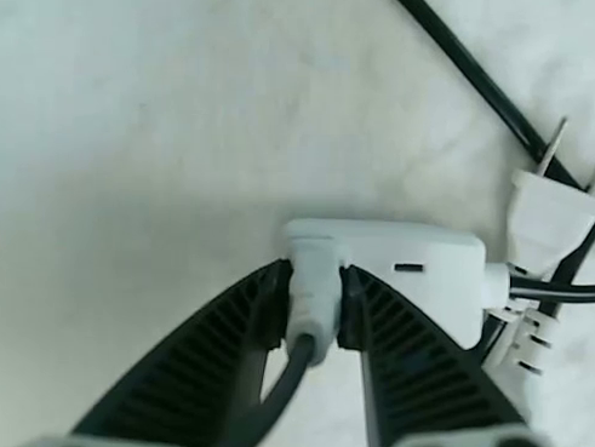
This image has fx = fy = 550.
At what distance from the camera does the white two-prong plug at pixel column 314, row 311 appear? That's 12 centimetres.
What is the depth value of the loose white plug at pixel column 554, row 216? The camera is 14 centimetres from the loose white plug at pixel column 554, row 216.
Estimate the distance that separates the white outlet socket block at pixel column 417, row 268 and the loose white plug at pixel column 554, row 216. Around 4 centimetres, point to point.
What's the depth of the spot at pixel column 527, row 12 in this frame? 13 centimetres.
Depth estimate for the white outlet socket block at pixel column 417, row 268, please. 14 centimetres or so.
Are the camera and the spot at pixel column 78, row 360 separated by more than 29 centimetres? Nope
